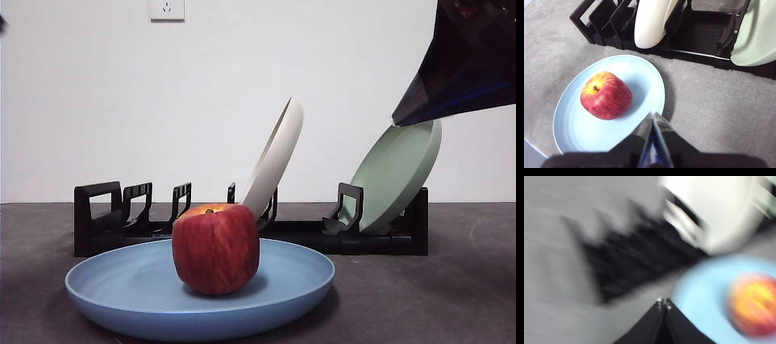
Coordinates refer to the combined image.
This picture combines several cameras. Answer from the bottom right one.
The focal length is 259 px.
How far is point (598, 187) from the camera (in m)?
0.590
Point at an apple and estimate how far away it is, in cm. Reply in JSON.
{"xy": [761, 305], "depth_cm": 28.8}
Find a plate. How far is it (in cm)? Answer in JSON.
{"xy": [706, 288], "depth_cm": 37.7}
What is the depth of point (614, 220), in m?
0.505
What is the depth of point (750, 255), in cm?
42.5
